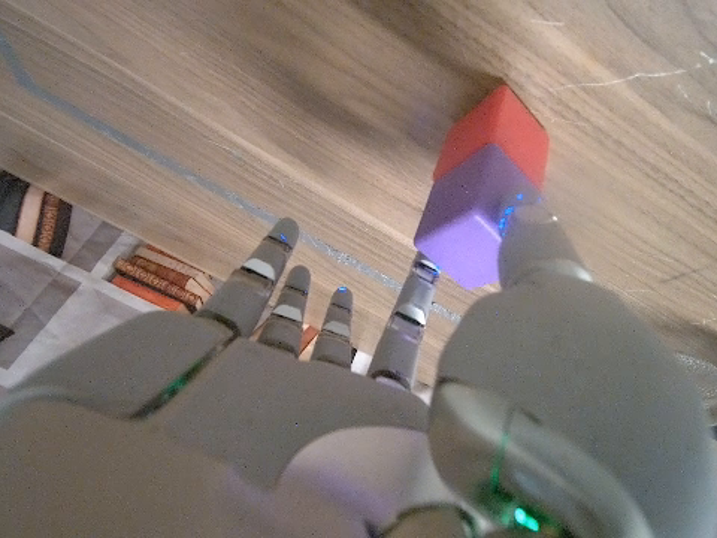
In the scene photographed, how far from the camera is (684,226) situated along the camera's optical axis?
189 mm

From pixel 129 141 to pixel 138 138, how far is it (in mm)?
17

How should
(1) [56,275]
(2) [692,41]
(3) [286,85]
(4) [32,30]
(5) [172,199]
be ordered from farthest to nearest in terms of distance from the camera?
(1) [56,275], (5) [172,199], (4) [32,30], (3) [286,85], (2) [692,41]

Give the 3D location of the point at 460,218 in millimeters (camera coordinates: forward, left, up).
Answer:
(127, -40, 18)

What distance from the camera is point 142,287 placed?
21.41 inches

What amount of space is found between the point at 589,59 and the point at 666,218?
0.11 metres

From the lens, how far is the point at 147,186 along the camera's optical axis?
0.40 m

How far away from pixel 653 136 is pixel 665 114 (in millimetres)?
11

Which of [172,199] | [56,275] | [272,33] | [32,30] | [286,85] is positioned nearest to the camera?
[272,33]

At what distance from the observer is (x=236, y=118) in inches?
10.29

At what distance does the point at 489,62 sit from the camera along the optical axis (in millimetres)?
165

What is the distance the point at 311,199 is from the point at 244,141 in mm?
68

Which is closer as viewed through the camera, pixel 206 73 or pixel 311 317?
pixel 206 73

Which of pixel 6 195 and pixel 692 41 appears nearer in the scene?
pixel 692 41

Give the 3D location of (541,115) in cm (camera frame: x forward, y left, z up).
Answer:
(17.4, -9.7, 7.5)

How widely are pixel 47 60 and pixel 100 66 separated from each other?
0.201 feet

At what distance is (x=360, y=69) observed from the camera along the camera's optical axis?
194 mm

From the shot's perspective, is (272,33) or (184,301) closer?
(272,33)

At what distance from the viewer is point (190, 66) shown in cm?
23.9

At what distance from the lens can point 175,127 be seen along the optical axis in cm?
29.7

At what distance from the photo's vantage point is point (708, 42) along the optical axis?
0.422 ft

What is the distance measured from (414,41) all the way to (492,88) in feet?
0.15

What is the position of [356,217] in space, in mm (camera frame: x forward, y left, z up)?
(300, 1, 42)
